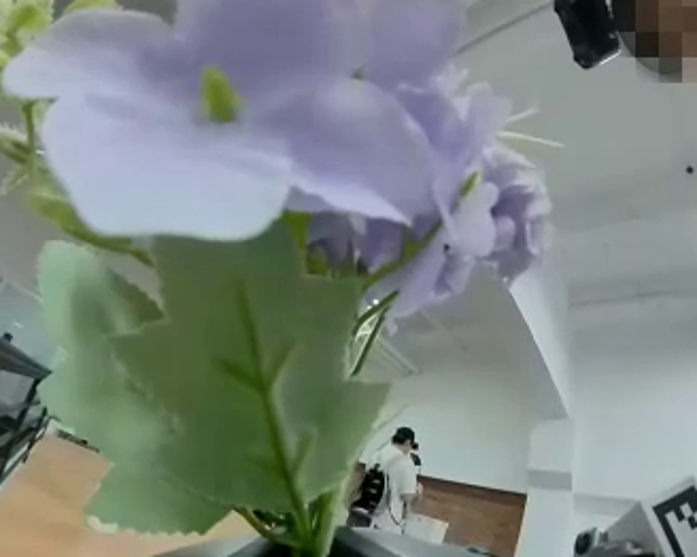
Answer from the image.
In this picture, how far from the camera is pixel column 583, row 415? 8.3 feet
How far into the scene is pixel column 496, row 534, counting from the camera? 7.4 feet
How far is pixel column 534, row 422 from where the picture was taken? 8.7 feet
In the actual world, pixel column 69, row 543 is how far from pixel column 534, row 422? 11.0 feet
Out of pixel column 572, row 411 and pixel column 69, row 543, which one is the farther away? pixel column 572, row 411
